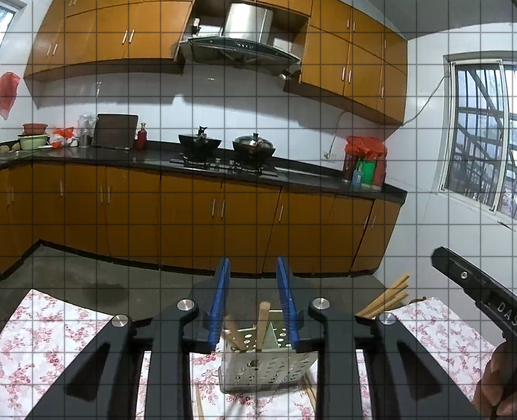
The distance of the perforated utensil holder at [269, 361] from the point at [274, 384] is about 3.8 in.
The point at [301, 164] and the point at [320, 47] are 42.2 in apart.
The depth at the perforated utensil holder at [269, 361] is 8.9 in.
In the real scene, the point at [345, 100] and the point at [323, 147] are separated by 20.3 in, point to point.
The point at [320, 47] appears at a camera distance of 52.1 in.
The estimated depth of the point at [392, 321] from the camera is 2.6 in.
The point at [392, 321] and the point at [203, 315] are 2.9 in apart.
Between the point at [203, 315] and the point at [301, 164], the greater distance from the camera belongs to the point at [301, 164].
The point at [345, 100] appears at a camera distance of 62.3 in.
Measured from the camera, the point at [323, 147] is 77.7 in away.
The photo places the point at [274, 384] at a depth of 10.5 in.
